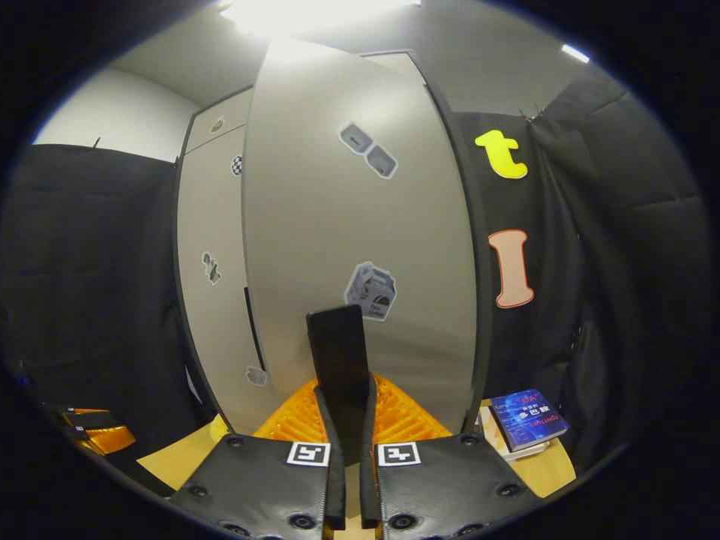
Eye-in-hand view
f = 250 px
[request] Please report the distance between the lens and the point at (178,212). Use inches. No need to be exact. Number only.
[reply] 15
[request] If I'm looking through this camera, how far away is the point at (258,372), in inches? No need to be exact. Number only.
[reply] 14
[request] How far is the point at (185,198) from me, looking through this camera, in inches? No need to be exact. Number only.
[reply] 14
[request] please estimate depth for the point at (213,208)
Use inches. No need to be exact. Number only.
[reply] 14
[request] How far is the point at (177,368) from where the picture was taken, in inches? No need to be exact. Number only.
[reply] 34
